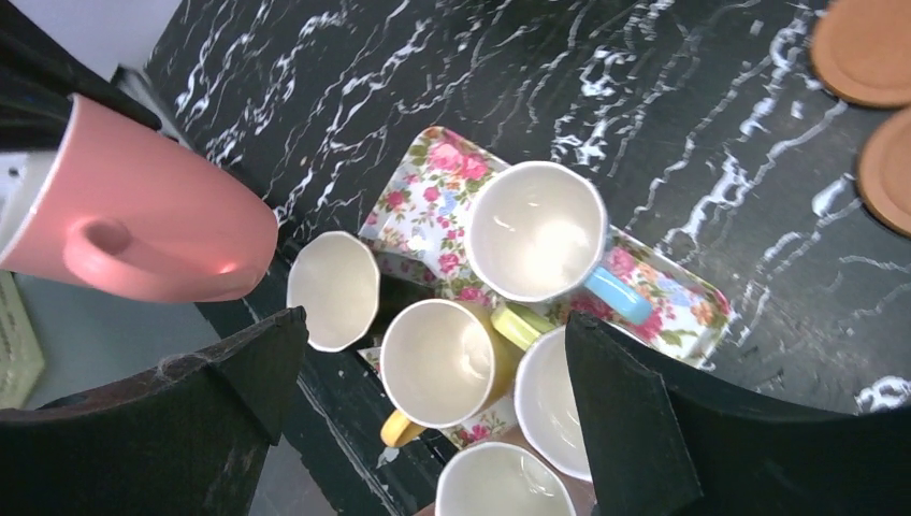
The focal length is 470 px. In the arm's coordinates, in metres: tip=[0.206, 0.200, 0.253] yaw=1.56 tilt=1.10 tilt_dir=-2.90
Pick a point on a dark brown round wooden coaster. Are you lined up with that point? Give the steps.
Dark brown round wooden coaster: at (862, 34)
Spot straight below the gripper: (544, 328)
Error right in the image ~ 0.193 m
Error up in the image ~ 0.187 m
Image right, in the arm's axes = (cos(yaw), sin(yaw)) = (cos(1.56), sin(1.56)) = (0.011, 1.000)
Image up, in the arm's axes = (-sin(yaw), cos(yaw)) = (-1.000, 0.011)
Move = error right * image right + error up * image up = 0.193 * (0.011, 1.000) + 0.187 * (-1.000, 0.011) = (-0.185, 0.195) m
New position = tip + move = (0.206, 0.200) + (-0.185, 0.195) = (0.021, 0.395) m
Distance to move = sqrt((-0.185)**2 + 0.195**2) = 0.269 m
Lined up (within 0.02 m)? 0.269 >= 0.02, so no
